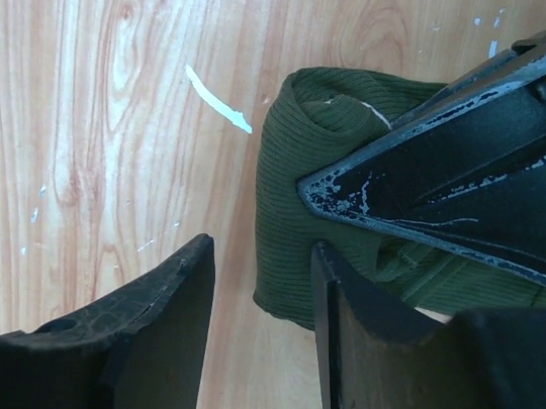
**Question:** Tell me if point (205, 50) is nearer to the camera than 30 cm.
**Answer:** yep

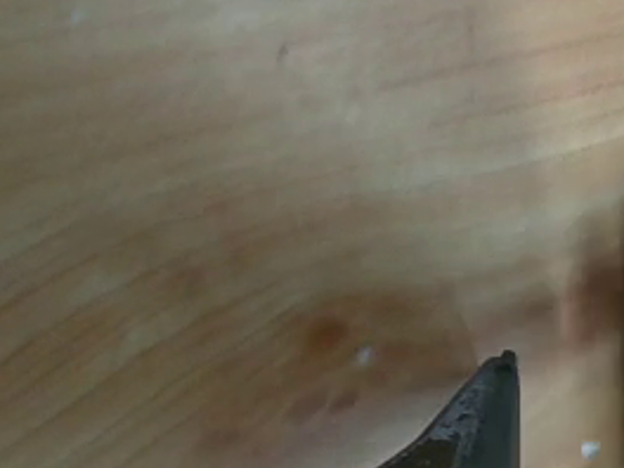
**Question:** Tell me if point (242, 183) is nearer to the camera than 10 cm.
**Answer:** nope

